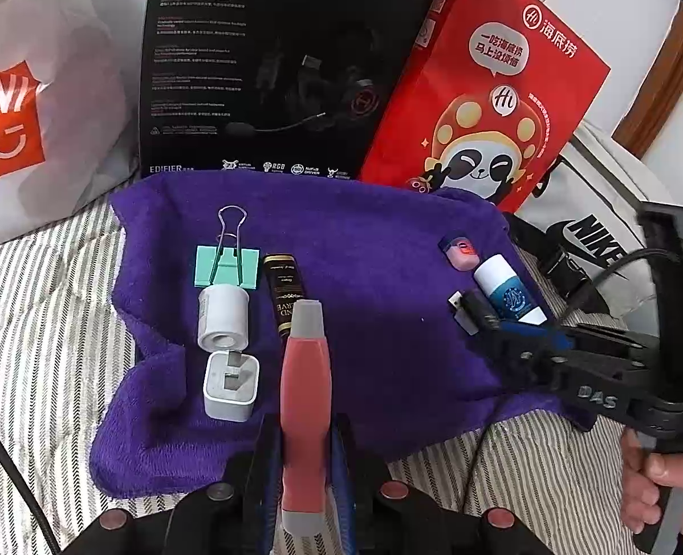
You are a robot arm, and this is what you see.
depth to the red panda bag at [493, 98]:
286 mm.
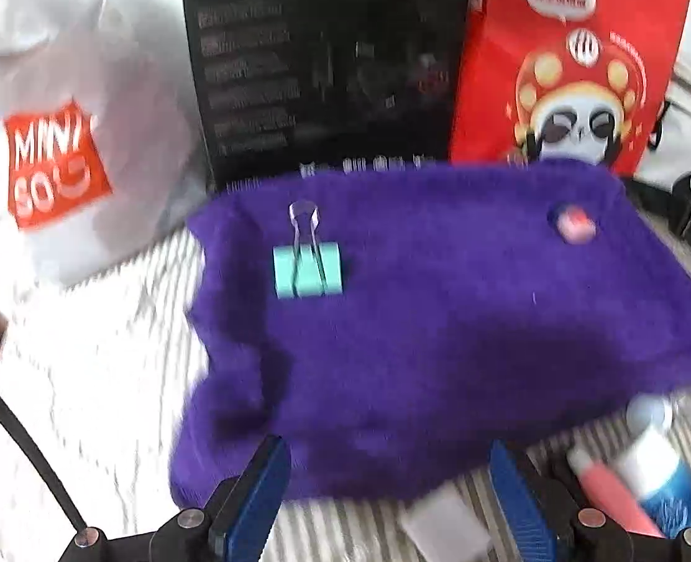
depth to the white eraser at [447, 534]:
138 mm.
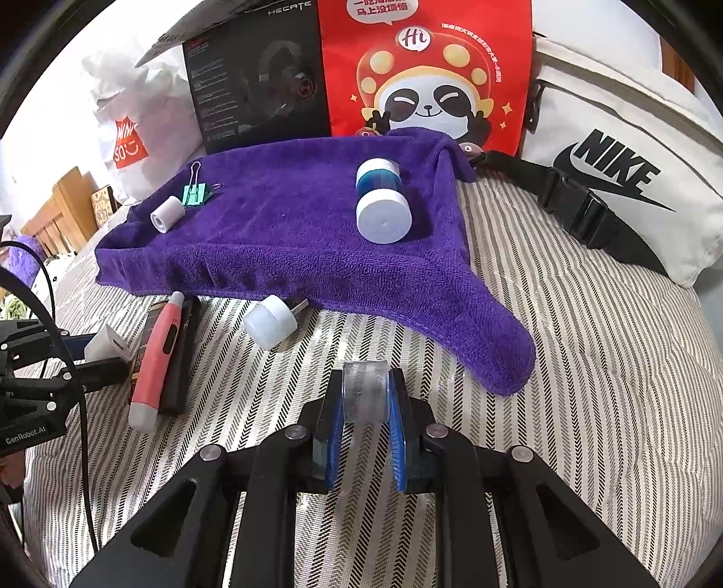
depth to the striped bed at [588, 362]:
122 mm.
